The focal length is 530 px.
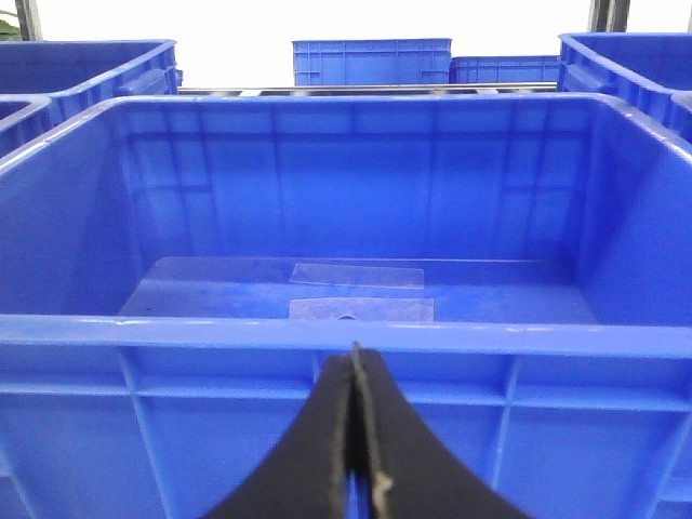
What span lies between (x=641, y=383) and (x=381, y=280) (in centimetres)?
32.0

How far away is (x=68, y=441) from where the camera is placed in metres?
0.218

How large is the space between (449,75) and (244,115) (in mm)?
1152

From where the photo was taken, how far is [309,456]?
7.5cm

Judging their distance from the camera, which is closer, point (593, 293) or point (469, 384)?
point (469, 384)

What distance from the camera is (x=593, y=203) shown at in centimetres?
45.2

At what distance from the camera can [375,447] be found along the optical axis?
7.7 cm

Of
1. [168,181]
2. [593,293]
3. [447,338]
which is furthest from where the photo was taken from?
[168,181]

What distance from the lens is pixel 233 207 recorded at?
50.9 cm

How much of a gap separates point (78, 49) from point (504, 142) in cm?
64.0

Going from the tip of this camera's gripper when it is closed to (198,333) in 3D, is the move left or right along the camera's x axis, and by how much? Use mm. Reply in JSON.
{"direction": "left", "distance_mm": 53}

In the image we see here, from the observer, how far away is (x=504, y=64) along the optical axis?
1802 mm

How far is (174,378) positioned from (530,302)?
352 mm

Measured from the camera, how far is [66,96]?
0.494 meters

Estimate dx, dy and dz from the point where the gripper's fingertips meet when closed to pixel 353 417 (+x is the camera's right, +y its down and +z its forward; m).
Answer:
(-0.001, -0.003, -0.025)

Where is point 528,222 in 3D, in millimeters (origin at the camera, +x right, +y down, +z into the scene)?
(174, -23, 501)

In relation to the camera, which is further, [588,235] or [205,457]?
[588,235]

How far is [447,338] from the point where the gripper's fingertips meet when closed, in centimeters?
7.0

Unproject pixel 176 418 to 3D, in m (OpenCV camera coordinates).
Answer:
(-0.065, 0.067, 0.209)

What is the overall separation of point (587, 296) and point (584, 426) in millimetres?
289

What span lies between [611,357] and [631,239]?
0.814ft

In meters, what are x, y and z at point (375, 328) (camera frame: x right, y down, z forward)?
(0.011, 0.028, 0.184)

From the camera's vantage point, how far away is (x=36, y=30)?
2.031 m

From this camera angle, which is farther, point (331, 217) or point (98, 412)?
point (331, 217)

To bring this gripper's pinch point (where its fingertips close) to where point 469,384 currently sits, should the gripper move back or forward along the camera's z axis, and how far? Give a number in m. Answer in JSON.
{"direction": "forward", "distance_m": 0.077}

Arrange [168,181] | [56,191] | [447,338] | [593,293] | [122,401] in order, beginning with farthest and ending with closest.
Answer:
[168,181]
[593,293]
[56,191]
[122,401]
[447,338]

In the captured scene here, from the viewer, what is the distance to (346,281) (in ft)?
1.639
